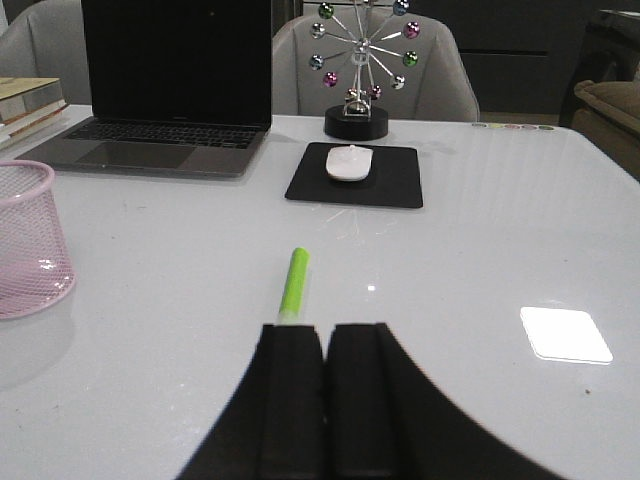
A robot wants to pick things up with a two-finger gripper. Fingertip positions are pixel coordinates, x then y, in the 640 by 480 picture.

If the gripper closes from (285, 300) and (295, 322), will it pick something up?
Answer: No

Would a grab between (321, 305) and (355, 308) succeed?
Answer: No

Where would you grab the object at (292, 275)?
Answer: [[274, 285], [316, 288]]

